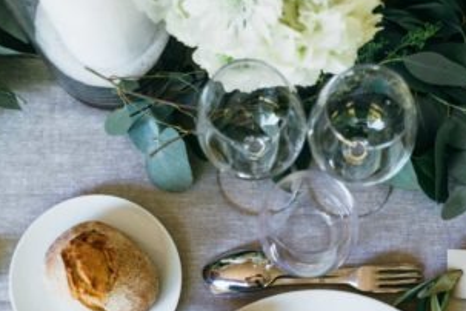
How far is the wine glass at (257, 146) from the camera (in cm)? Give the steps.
Edge pixels: (248, 58), (248, 214)
Physical size ≈ 17.3 cm
Apparent size = 214 − 58 = 156 px
Focal length ≈ 800 px
Depth = focal length × physical size ÷ apparent size = 800 × 17.3 ÷ 156 = 88.7 cm
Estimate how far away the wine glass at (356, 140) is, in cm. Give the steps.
Edge pixels: (363, 64), (363, 216)
Physical size ≈ 17.0 cm
Apparent size = 216 − 64 = 152 px
Depth = focal length × physical size ÷ apparent size = 800 × 17.0 ÷ 152 = 89.5 cm
